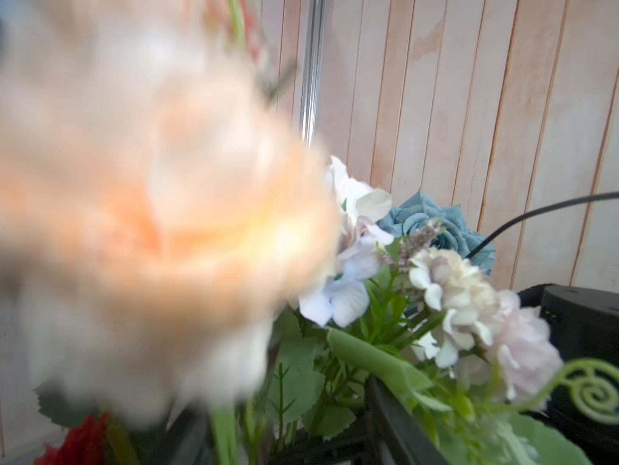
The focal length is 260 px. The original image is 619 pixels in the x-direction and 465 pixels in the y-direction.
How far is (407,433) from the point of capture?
66 millimetres

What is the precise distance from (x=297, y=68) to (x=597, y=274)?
740mm

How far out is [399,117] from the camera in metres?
0.64

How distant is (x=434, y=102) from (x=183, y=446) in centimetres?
68.0

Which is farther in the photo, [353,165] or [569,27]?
[353,165]

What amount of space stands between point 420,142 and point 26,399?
0.86 m

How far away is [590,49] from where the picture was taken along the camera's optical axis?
453 millimetres

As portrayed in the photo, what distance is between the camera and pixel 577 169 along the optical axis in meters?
0.46

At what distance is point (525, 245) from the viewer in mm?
502

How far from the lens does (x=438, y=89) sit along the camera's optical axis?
1.912 feet

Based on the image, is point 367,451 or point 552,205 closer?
point 367,451

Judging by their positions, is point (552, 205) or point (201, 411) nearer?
point (201, 411)

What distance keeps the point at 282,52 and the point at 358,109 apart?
24.3 cm

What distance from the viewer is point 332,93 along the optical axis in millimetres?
741

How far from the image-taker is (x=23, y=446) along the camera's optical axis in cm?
36.9

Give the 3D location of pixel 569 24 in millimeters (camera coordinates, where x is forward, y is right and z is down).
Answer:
(466, 420, -315)

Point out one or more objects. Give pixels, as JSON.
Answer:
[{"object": "peach rose", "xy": [136, 225]}]

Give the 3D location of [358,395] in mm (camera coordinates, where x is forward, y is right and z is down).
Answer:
(102, 18, 59)
